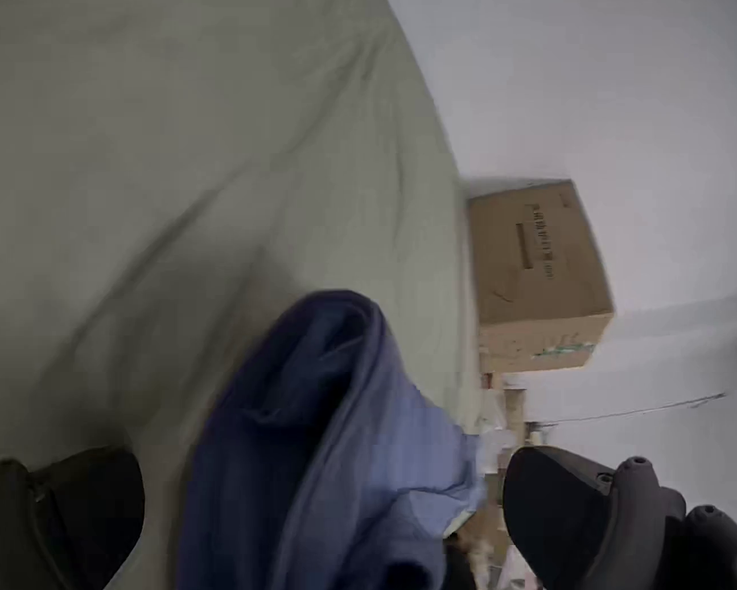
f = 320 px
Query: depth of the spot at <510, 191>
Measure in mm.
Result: Roughly 1281 millimeters from the viewpoint.
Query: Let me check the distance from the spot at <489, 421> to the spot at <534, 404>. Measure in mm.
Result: About 2251 millimeters.
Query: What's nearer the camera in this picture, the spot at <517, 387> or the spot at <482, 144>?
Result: The spot at <482, 144>.
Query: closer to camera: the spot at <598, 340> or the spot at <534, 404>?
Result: The spot at <598, 340>, by the look of it.
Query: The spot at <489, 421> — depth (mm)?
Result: The depth is 1019 millimeters.
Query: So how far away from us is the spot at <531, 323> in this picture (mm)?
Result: Somewhere near 1003 millimeters.
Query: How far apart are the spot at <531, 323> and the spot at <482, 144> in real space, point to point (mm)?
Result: About 667 millimeters apart.
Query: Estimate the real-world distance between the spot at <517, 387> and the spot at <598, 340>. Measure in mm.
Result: Approximately 1078 millimeters.
